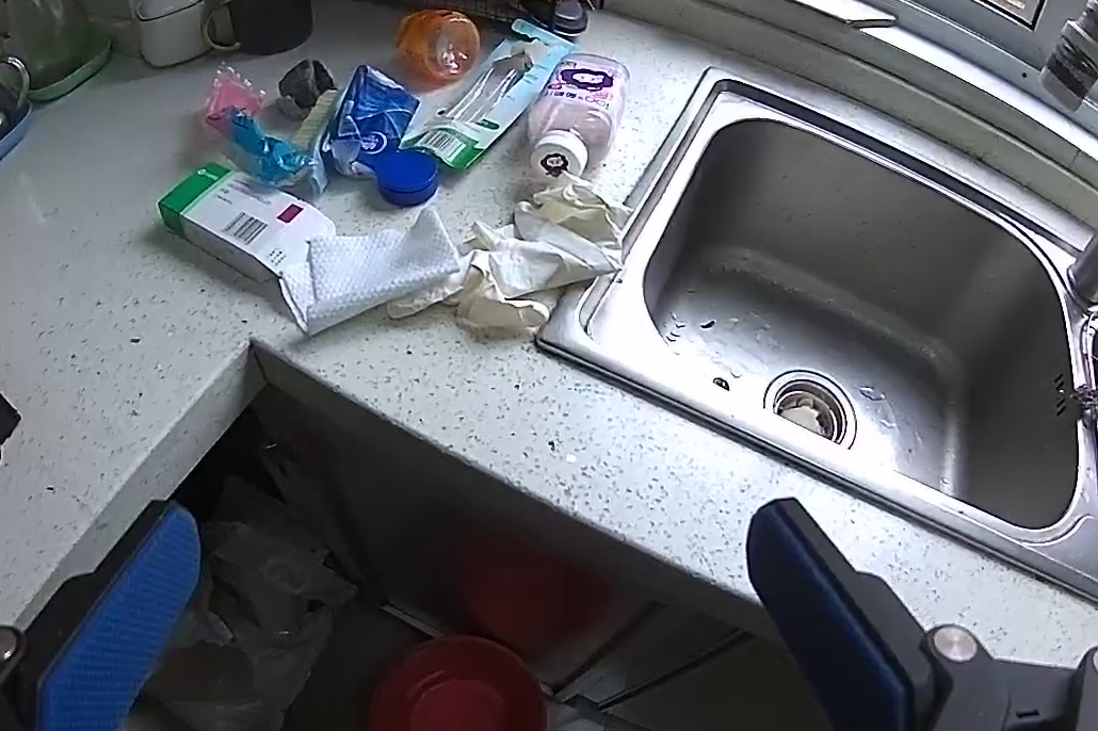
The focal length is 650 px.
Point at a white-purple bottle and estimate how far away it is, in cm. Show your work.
Location: (574, 120)
Edges: (530, 109), (616, 126)
Apparent span = √((616 − 530)² + (126 − 109)²) = 88 px
Real span ≈ 6.4 cm
Depth = focal length × real span / apparent span = 650 × 6.4 / 88 = 47.3 cm
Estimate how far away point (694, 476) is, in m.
0.322
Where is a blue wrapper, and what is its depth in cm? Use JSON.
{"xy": [372, 116], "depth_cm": 45.9}
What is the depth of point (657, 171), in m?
0.476
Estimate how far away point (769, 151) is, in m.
0.567
